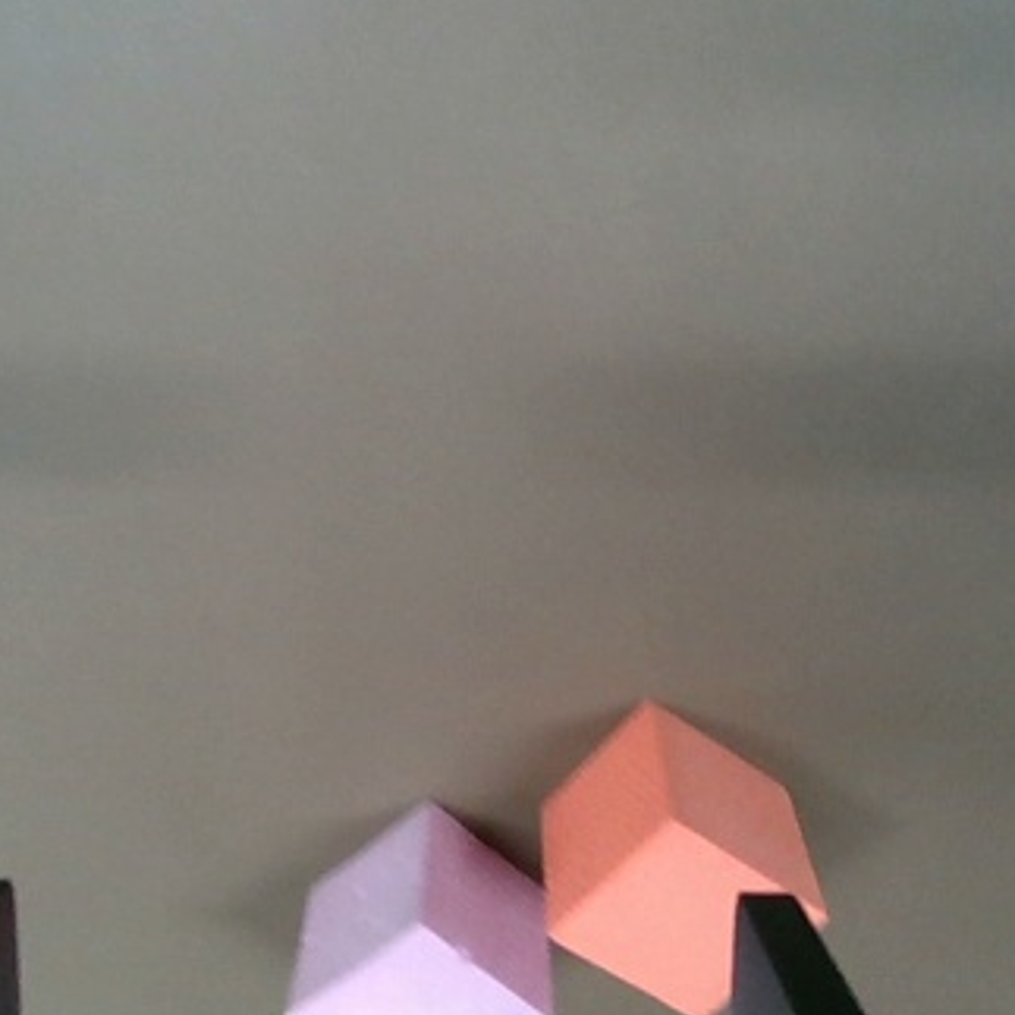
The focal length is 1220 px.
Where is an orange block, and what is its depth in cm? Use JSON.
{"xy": [664, 828], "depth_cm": 35.6}
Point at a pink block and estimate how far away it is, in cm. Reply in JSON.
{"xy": [425, 982], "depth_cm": 38.6}
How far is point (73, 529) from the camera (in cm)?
38.8
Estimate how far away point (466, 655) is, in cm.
40.1
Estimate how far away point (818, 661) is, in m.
0.396
